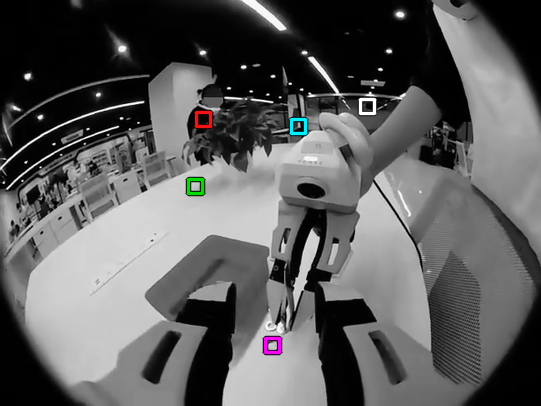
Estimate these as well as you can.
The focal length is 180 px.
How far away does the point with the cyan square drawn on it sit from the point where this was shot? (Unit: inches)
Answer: 78.3 inches
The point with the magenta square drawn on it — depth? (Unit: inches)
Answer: 6.4 inches
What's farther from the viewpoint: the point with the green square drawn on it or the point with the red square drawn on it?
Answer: the point with the red square drawn on it
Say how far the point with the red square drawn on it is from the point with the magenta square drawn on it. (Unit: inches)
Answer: 60.3 inches
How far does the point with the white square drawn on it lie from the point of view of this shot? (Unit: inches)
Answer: 183.2 inches
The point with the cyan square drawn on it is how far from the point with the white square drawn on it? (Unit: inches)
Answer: 175.9 inches
